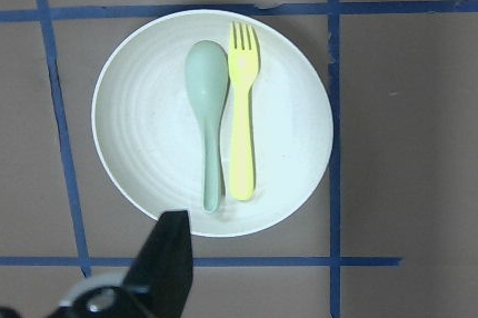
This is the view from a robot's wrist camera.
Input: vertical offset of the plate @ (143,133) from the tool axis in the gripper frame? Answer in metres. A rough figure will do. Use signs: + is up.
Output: -0.06
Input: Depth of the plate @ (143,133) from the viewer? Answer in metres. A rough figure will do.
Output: 0.46
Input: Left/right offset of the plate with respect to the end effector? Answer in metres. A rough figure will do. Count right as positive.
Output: -0.16
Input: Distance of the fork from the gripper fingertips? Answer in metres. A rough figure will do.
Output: 0.29
